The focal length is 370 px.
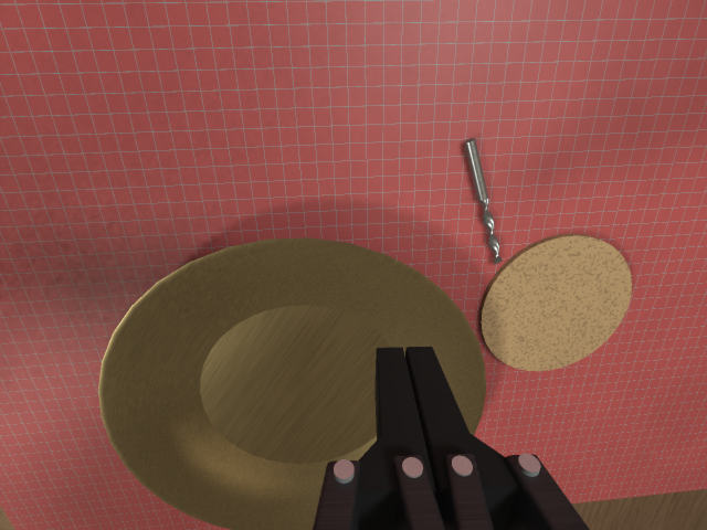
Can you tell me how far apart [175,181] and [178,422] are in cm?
15.0

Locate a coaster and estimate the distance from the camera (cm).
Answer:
(555, 301), 23.0 cm

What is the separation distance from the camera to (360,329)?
8.86 inches

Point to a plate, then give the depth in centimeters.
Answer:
(270, 374), 23.2 centimeters

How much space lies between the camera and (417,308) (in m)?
0.208

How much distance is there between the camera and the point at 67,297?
205 millimetres

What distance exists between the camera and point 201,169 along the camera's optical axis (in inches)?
7.28

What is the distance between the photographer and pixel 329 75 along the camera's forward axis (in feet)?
0.569

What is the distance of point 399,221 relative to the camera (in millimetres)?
205

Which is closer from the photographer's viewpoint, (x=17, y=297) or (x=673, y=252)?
(x=17, y=297)

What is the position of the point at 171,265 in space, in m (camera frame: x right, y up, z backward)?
(-0.100, 0.000, -0.203)

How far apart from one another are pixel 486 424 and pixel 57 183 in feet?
0.992

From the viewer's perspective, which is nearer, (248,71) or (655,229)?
(248,71)

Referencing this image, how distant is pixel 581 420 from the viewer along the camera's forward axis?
27.8cm

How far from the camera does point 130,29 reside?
0.160 meters

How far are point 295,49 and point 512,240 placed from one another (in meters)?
0.152

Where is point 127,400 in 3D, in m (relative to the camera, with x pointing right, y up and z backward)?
(-0.129, -0.077, -0.212)

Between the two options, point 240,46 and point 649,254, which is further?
point 649,254

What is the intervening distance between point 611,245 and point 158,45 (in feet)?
0.846
